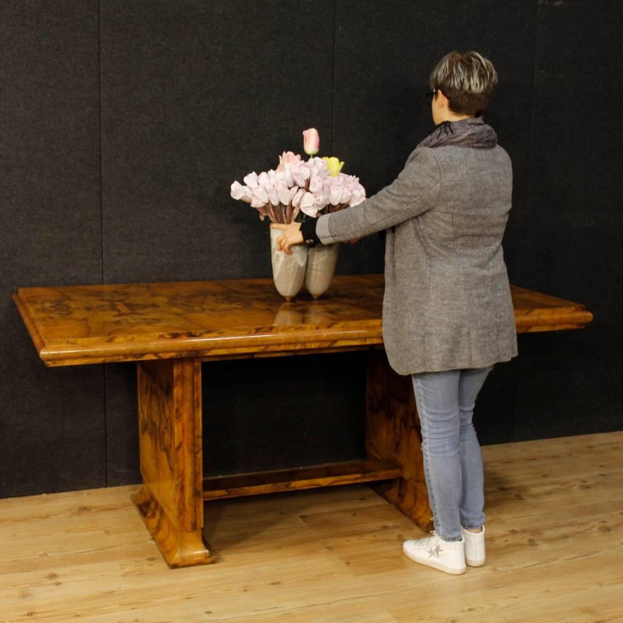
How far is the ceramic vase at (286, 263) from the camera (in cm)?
288.3
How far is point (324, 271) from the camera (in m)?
2.918
